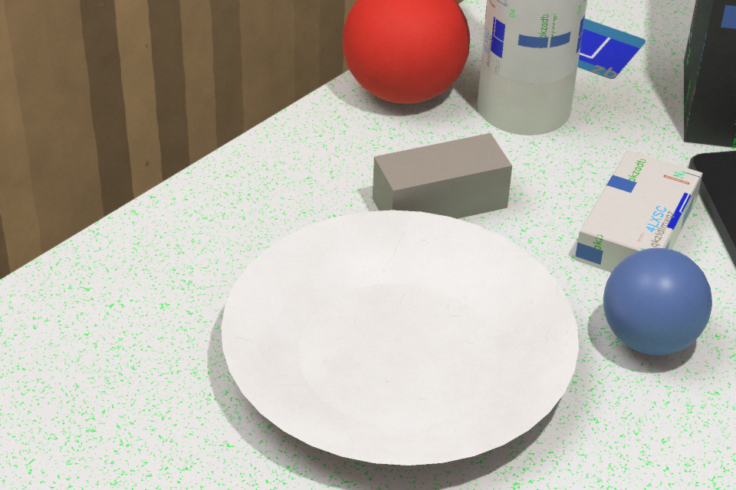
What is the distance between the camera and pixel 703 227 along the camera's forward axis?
903mm

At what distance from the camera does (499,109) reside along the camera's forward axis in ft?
3.145

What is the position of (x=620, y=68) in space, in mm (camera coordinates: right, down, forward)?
(167, -117, 1019)

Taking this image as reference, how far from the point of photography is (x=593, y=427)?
0.786 metres

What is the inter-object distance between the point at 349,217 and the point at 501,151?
102 millimetres

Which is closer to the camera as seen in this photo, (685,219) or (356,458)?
(356,458)

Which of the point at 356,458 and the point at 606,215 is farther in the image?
the point at 606,215

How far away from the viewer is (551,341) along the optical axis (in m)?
0.807

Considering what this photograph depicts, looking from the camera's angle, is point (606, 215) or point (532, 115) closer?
point (606, 215)

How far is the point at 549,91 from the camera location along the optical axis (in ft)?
3.095

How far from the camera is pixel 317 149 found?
948mm

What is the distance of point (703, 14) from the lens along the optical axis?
94.0cm

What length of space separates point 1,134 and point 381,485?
67.8 centimetres

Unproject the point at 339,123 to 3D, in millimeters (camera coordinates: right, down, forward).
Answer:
(-18, -76, 968)

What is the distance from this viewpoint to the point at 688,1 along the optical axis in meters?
1.083

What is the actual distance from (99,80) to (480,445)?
732 millimetres

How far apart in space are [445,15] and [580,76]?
0.391 ft
